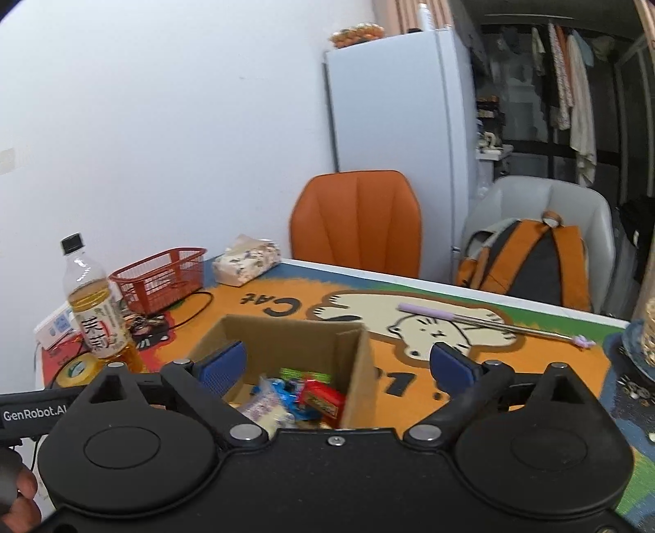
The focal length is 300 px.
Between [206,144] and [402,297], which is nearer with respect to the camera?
[402,297]

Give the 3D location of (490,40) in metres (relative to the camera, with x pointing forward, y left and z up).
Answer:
(2.065, -1.501, 2.235)

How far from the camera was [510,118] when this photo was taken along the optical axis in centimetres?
242.0

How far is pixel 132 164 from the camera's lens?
60.7 centimetres

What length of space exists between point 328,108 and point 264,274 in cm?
84.9

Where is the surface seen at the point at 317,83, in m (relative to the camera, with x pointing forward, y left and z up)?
(1.074, 0.077, 0.754)

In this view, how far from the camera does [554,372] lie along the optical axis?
73 mm

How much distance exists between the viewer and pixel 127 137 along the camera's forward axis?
0.573 m

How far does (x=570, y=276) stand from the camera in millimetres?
544

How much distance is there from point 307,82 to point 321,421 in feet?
3.812

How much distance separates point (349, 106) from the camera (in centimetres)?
107.8

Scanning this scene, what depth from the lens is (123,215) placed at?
24.20 inches

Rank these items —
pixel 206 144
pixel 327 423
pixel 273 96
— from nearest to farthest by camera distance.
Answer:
pixel 327 423, pixel 206 144, pixel 273 96

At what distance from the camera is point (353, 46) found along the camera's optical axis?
3.124 feet

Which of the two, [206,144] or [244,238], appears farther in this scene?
[206,144]

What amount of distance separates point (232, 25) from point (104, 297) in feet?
3.039

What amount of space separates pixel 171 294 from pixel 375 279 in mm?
411

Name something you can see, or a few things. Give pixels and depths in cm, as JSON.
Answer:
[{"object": "snacks", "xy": [295, 396], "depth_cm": 28.0}, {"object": "tissue pack", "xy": [248, 267], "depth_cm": 62.4}, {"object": "red basket", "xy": [162, 279], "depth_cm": 53.1}, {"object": "cardboard box", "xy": [287, 336], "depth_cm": 29.2}, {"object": "red packet", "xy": [321, 400], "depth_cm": 25.6}]
